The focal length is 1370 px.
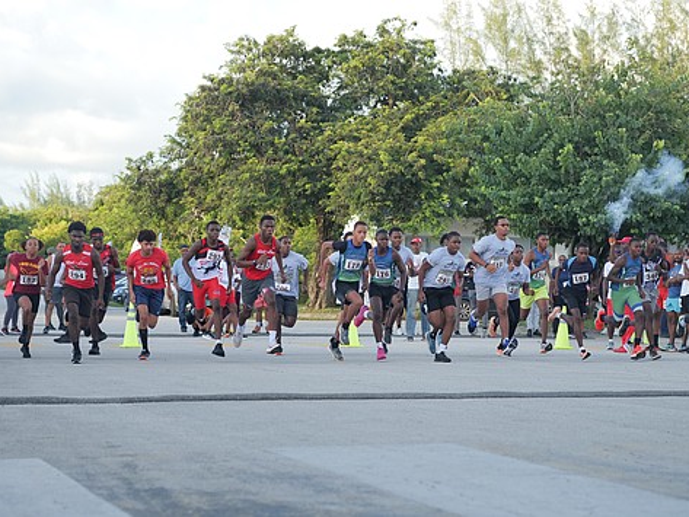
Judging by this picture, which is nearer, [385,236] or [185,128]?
[385,236]

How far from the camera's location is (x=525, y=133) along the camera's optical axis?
37.8m

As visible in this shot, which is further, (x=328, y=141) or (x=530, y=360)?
(x=328, y=141)

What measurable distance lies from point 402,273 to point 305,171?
2889 cm

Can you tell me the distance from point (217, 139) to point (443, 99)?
317 inches

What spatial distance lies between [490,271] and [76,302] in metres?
5.97

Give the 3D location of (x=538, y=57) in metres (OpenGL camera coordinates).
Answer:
(7.17, 7.44, -50.51)

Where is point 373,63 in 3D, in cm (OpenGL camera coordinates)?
(104, 699, -4896)

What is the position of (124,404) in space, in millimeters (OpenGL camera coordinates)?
(-1815, -1202, -11313)

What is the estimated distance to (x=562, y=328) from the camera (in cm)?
2360

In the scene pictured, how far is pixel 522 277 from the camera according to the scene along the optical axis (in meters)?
21.2

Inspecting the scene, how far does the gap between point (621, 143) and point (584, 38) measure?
14.7 metres

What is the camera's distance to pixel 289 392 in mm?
12440

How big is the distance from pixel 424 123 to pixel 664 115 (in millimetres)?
11891

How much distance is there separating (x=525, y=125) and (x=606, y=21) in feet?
45.3

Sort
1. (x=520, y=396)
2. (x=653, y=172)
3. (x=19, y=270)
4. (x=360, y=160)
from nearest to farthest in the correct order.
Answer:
(x=520, y=396) < (x=19, y=270) < (x=653, y=172) < (x=360, y=160)

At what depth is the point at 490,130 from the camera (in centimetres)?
3872

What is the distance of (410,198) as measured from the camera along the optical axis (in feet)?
150

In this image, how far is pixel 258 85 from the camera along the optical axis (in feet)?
157

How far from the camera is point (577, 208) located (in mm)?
36371

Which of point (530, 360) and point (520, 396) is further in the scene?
point (530, 360)

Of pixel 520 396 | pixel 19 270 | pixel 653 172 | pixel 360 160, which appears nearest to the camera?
pixel 520 396

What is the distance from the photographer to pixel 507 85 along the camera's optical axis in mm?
48411
